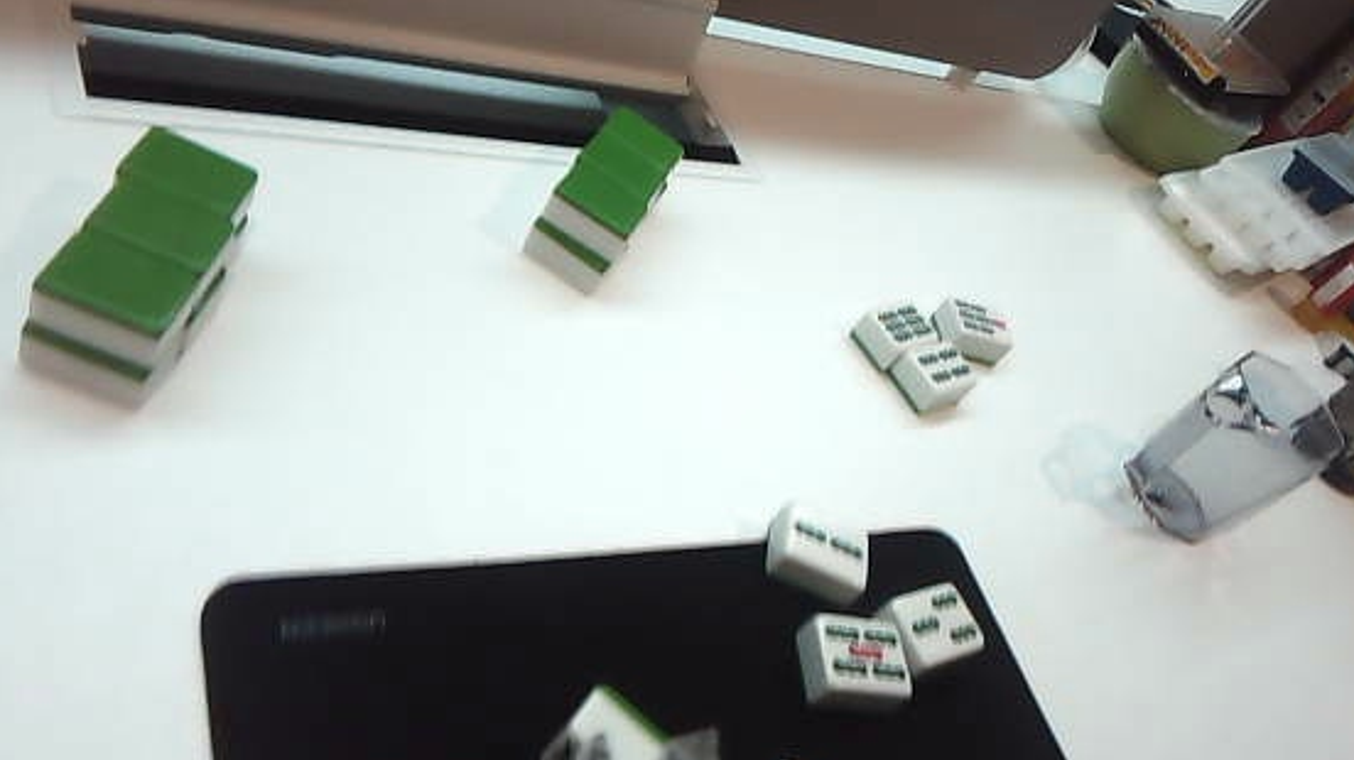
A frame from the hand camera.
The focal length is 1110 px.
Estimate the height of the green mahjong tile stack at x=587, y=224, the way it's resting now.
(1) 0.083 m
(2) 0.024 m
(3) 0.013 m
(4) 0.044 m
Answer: 4
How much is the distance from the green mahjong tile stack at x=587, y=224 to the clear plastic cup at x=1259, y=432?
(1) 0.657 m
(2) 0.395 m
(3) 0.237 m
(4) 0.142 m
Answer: 2
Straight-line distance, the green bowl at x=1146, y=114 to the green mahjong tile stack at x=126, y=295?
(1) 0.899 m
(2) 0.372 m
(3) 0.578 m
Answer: 1
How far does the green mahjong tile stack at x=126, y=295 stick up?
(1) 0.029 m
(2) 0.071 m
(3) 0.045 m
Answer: 3
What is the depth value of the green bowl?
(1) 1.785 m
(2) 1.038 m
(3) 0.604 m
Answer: 2
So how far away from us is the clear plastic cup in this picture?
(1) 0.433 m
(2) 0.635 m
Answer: 2
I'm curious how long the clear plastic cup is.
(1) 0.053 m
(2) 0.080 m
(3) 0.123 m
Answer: 3
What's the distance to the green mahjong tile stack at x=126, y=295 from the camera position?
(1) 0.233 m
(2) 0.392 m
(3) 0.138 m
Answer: 2
